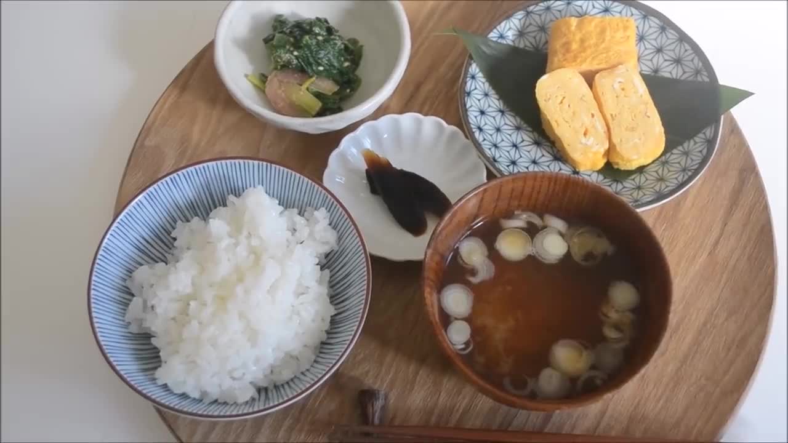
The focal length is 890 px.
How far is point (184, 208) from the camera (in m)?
0.403
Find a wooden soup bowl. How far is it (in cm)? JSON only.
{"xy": [566, 208], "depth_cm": 38.9}
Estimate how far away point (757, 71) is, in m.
0.595
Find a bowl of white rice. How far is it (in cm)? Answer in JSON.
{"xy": [229, 288], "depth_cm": 37.9}
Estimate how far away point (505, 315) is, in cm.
38.3
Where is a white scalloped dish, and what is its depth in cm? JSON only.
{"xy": [410, 155], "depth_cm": 44.6}
